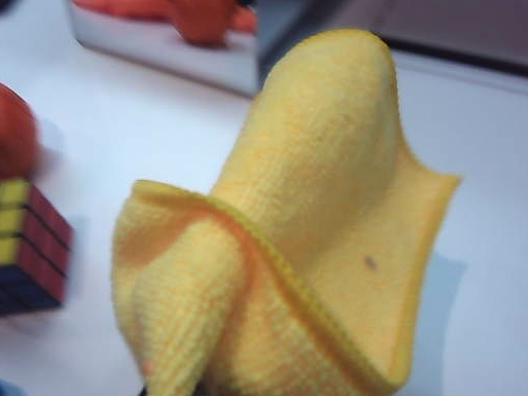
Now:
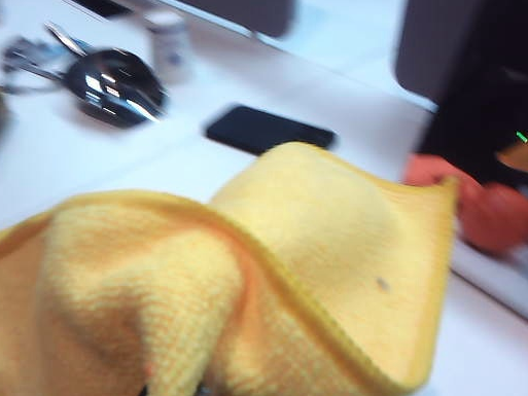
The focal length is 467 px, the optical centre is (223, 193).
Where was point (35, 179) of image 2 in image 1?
out of view
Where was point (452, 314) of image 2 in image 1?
[140, 101]
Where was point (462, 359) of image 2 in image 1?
[144, 135]
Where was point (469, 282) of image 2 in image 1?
[159, 69]
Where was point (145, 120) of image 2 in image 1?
out of view
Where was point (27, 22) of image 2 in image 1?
out of view
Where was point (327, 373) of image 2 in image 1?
moved
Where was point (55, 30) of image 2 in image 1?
out of view
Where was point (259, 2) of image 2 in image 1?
out of view
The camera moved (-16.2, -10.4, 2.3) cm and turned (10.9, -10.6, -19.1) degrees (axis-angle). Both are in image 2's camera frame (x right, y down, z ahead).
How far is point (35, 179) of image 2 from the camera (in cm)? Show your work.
Match in image 1: out of view, so can't triangulate
Depth ≈ 56.5 cm
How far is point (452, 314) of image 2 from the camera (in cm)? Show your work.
Match in image 1: (140, 101)
Lens distortion: small
With the camera's turn undone = (140, 101) rotated by (-10.9, 10.6, 19.1) degrees = (246, 183)
Shift in x = 246 - 452 = -206 px
Pixels from centre = 246 - 223 = 23 px
Depth = (focal length * move right - pixels from centre * move ahead) / shift = (467 * (-16.2) - 23 * 2.3) / (-206) = (-7565.4 - 52.9) / (-206) = -7618.3 / (-206) = 37.0 cm
